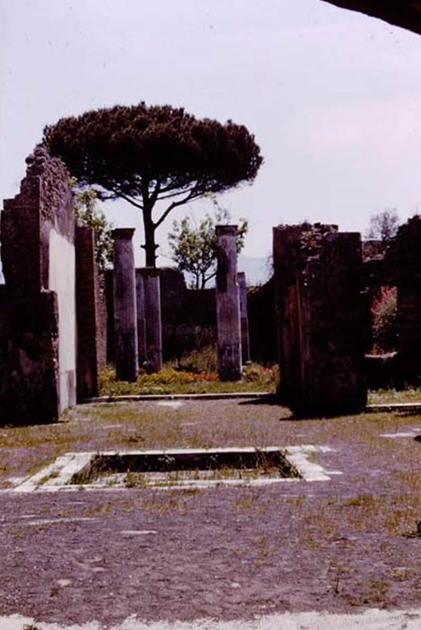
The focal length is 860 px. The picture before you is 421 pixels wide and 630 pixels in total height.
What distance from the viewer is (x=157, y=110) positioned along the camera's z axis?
3479cm

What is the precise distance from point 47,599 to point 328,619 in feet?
3.95

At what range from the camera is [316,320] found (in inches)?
509

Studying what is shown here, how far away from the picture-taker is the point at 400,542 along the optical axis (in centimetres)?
451

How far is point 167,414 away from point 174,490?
6446 millimetres

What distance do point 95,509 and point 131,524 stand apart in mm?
564

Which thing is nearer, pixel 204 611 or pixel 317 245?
pixel 204 611

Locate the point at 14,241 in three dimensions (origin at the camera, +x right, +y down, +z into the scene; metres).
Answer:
(-2.87, -1.08, 12.52)

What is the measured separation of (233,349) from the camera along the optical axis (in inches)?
797

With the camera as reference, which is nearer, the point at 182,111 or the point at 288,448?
the point at 288,448

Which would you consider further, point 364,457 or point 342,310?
point 342,310

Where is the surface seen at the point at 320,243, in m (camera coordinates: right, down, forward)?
(1.74, -1.13, 13.51)

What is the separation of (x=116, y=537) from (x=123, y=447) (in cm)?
411

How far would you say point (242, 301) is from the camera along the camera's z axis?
27731 mm

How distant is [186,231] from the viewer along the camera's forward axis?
42071 millimetres

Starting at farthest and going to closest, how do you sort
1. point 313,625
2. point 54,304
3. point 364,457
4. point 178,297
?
1. point 178,297
2. point 54,304
3. point 364,457
4. point 313,625

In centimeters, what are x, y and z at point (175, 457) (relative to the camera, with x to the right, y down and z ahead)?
(-33, 137, 817)

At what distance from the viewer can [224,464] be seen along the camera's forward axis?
26.6 feet

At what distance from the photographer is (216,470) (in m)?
7.88

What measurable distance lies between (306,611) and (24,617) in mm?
1137

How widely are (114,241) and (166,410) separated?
28.8 ft

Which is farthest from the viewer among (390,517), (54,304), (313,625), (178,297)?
(178,297)

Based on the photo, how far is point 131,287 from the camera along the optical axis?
2152 centimetres
